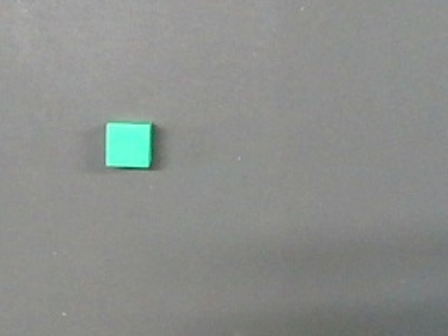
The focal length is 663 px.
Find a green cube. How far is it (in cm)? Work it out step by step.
Location: (132, 145)
Edges: (104, 145), (154, 145)
Span in the image = 154 - 104 = 50 px
Real span ~ 4.0 cm
Distance from the camera = focal length * real span / span in the image = 663 * 4.0 / 50 = 53.0 cm
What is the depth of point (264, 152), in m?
0.575
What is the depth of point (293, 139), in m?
0.573
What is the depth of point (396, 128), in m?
0.570
